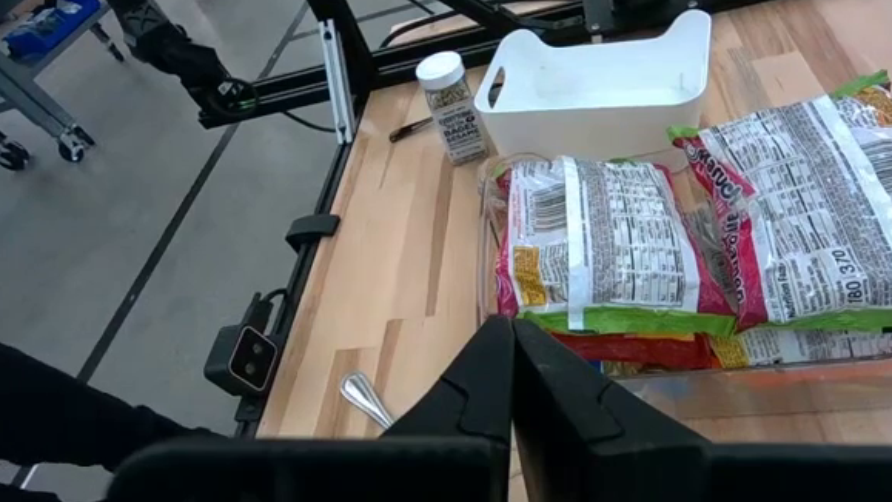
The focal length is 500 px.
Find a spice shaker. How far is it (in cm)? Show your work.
Pixel: (439, 71)
Edges: (434, 54), (468, 161)
Apparent size = sqrt((468 - 434)^2 + (161 - 54)^2) = 112 px
Real size ≈ 11.0 cm
Depth = focal length * real size / apparent size = 500 * 11.0 / 112 = 49.1 cm
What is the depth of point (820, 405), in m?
0.295
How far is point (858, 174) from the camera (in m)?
0.237
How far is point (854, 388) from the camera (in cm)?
28.5
